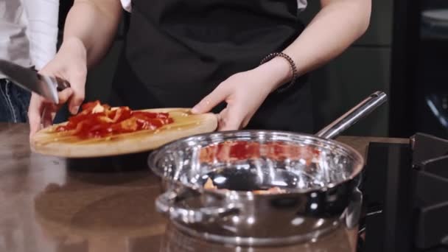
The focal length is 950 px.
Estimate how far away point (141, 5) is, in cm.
170.8
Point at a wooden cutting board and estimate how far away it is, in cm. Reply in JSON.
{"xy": [123, 141], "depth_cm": 133.3}
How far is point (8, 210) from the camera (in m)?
1.25
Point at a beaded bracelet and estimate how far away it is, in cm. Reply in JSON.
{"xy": [291, 65], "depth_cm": 155.1}
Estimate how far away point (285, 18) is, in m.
1.67
